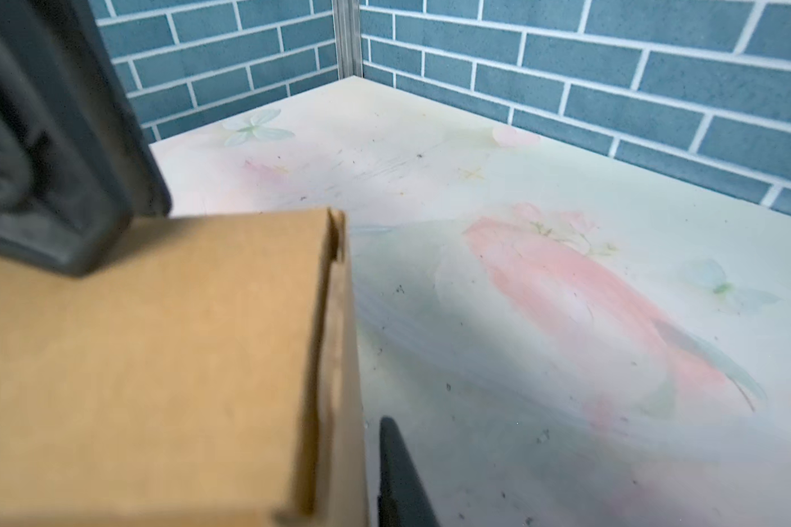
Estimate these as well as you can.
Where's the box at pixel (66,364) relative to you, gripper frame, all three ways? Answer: Looks like 40 millimeters left, 46 millimeters up and 22 millimeters back.
